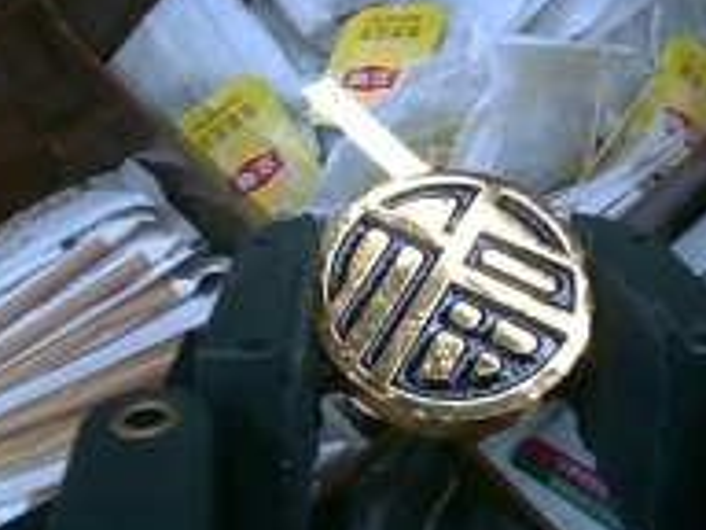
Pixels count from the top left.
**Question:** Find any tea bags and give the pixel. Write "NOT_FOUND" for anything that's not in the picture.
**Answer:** (461, 57)

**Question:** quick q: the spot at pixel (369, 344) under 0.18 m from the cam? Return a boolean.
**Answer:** true

